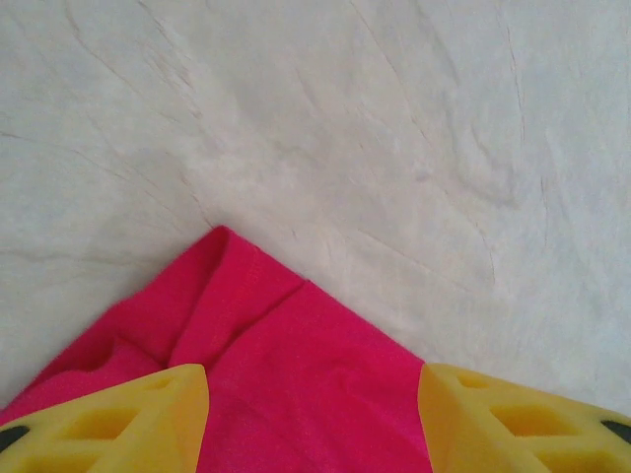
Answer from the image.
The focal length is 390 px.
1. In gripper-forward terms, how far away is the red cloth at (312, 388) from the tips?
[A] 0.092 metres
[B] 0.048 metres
A
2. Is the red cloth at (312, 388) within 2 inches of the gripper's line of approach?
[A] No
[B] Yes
A
